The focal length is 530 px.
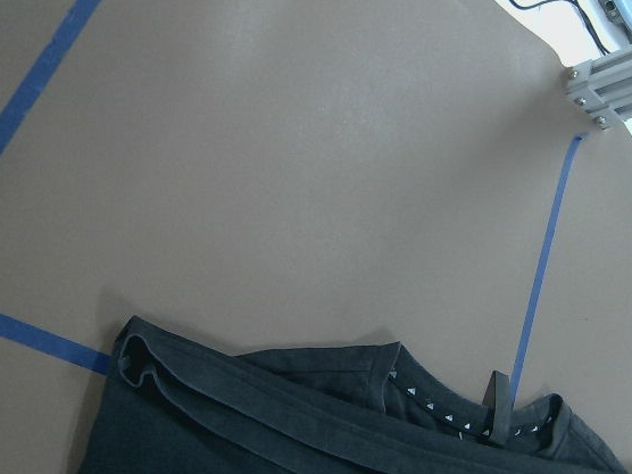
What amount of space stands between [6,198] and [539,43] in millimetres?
458

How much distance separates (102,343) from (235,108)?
161mm

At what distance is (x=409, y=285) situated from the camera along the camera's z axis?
0.388m

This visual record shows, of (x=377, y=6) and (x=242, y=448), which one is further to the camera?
(x=377, y=6)

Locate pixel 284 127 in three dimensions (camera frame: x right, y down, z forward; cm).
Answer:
(-2.1, -7.2, 35.1)

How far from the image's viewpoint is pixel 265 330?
0.328 m

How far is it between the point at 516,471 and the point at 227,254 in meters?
0.289

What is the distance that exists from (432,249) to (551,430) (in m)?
0.190

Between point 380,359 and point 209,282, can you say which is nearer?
point 209,282

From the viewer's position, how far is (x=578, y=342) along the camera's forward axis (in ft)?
1.559

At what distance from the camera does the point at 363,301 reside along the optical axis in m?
0.366

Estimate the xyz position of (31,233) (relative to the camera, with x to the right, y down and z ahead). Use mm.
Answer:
(-145, -2, 269)

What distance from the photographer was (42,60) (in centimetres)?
28.1

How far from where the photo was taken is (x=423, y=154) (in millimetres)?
409

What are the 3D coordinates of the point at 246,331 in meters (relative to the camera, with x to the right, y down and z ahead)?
(-0.043, 0.058, 0.322)

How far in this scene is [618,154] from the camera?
0.542 meters

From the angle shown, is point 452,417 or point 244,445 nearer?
point 244,445

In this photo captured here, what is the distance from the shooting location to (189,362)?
0.289 m

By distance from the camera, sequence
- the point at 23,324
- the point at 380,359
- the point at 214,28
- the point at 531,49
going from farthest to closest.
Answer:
the point at 531,49
the point at 380,359
the point at 214,28
the point at 23,324

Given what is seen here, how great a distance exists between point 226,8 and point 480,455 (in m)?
0.365

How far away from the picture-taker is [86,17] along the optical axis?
0.295 meters

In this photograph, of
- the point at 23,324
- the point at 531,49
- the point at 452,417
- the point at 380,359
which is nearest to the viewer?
the point at 23,324

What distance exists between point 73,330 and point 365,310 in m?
0.185
